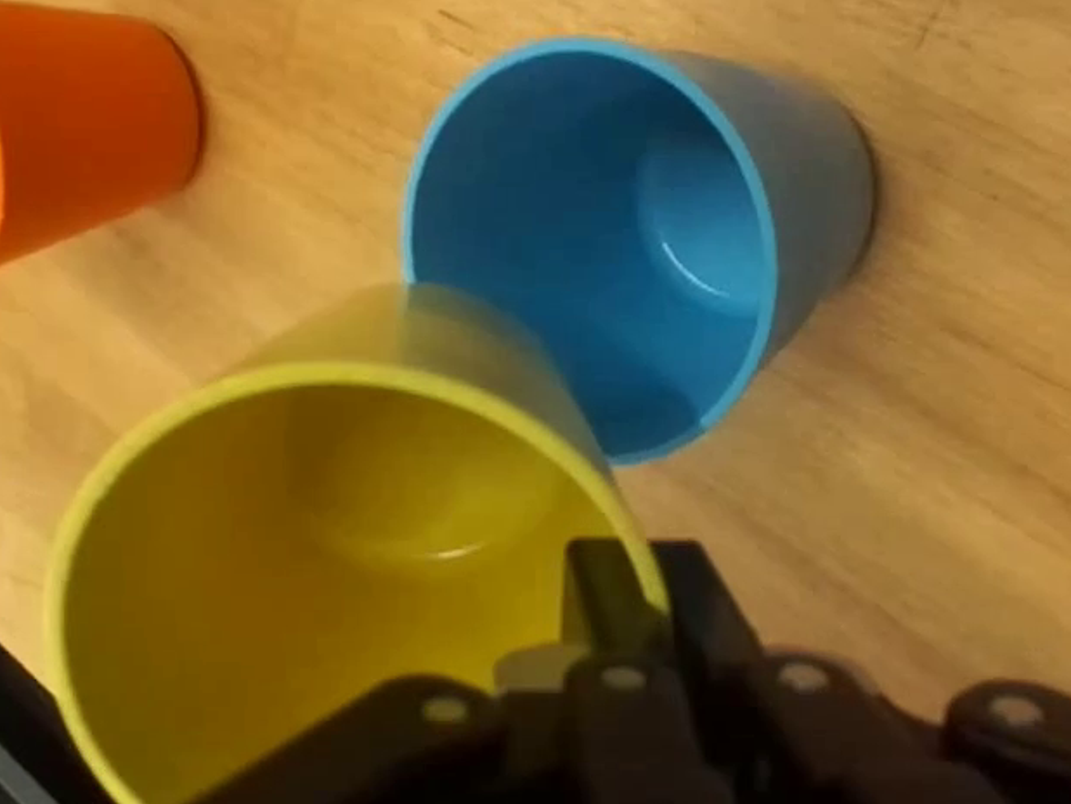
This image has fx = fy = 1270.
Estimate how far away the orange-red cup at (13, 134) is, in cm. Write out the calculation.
Real span ≈ 6.9 cm
Endpoints: (1, 262), (26, 5)
Span in the image = √((26 - 1)² + (262 - 5)²) = 258 px
Depth = focal length · real span / span in the image = 1270 · 6.9 / 258 = 34.0 cm
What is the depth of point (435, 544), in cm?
23.6
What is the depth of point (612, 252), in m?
0.30
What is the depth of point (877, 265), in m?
0.28
